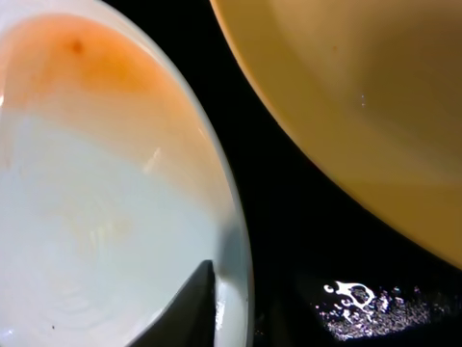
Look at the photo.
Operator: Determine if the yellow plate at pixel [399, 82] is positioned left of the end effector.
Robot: Nope.
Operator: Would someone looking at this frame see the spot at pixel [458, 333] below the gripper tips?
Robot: Yep.
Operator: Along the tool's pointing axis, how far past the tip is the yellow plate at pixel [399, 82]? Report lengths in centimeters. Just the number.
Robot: 0.6
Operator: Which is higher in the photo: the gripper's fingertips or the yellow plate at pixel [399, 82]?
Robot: The yellow plate at pixel [399, 82].
